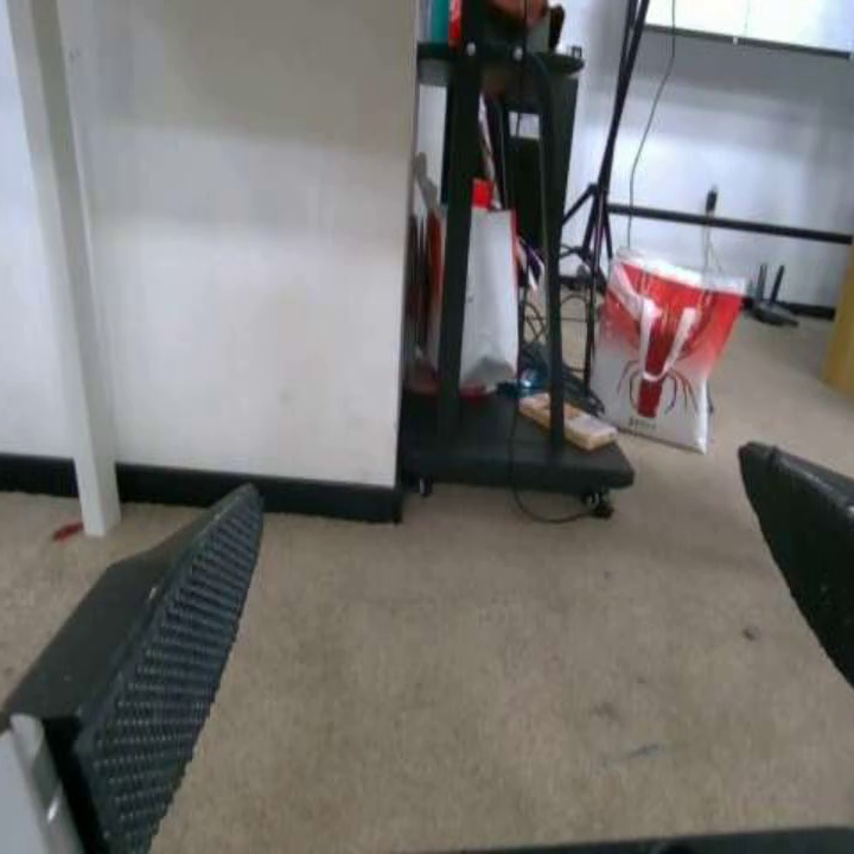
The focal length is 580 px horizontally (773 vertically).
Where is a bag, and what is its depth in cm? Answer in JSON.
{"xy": [668, 322], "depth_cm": 127.8}
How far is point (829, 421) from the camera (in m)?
1.643
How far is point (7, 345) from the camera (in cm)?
84.3
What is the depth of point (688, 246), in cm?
289.6
